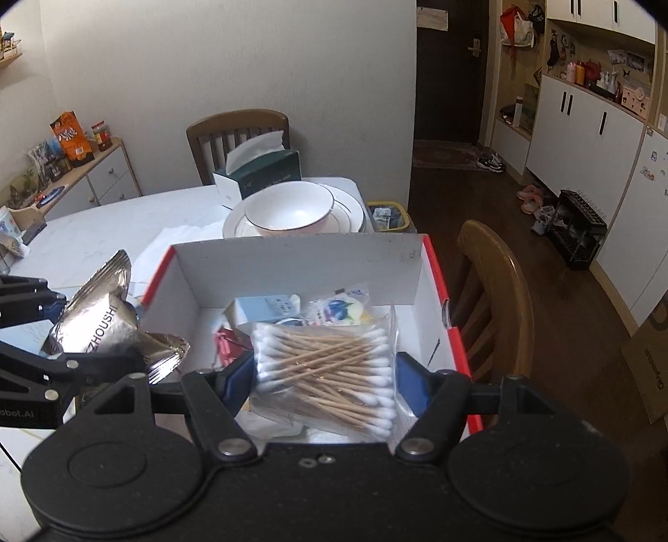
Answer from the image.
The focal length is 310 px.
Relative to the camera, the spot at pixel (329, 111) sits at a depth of 1.09 m.
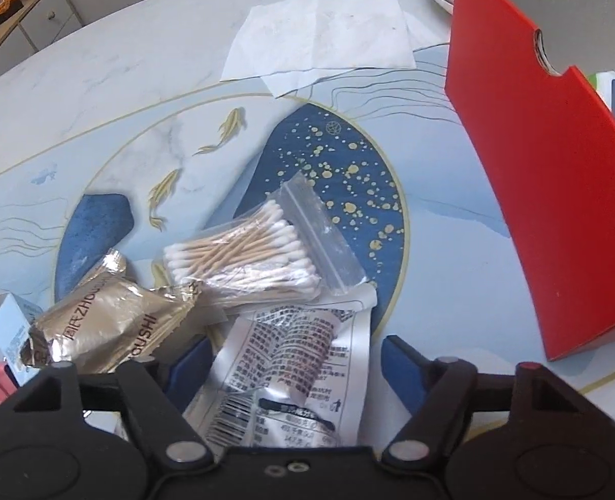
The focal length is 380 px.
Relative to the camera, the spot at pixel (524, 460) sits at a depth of 0.05 m.
